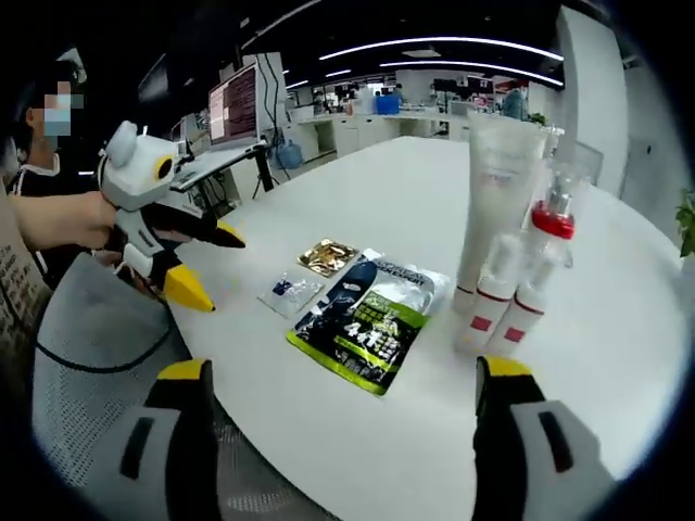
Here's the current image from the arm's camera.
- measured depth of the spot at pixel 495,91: 266 cm
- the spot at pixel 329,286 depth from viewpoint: 27 cm
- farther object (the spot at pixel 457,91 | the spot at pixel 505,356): the spot at pixel 457,91
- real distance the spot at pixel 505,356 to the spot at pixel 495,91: 489 cm
